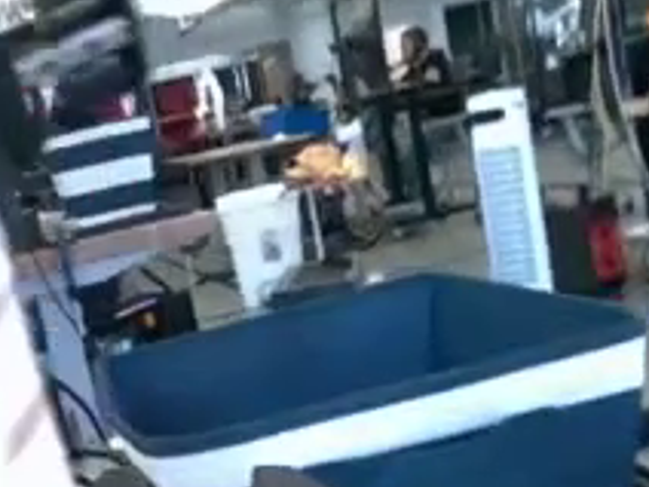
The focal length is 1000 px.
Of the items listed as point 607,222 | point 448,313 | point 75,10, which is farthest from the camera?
point 607,222

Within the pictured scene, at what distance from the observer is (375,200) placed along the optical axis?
16.354 ft

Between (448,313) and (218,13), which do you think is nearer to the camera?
(448,313)

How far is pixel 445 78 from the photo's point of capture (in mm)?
5282

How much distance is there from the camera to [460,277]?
2.506 ft

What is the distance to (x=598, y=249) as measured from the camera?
4163 mm

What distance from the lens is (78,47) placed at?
14.74 inches

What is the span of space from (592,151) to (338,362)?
3.92m

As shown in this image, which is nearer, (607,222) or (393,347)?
(393,347)

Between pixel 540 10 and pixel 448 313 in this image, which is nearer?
pixel 448 313

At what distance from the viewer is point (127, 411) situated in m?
0.72

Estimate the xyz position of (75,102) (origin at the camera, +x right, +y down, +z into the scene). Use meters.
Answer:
(-0.096, -0.055, 0.381)

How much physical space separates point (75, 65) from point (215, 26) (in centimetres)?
506.7

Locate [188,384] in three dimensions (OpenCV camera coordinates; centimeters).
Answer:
(-10.2, 10.4, 73.6)

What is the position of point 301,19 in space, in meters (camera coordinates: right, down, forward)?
(-0.146, -1.137, 5.346)

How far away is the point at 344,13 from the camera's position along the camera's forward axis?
5357mm

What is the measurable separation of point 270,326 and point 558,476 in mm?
270

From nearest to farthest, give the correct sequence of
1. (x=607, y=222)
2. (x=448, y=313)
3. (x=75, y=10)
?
1. (x=75, y=10)
2. (x=448, y=313)
3. (x=607, y=222)

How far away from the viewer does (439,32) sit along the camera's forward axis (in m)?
5.33

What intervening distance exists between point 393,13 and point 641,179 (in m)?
1.64

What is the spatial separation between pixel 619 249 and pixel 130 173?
2.20m

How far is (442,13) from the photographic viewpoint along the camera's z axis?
5.34 meters

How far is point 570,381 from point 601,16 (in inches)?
156.02
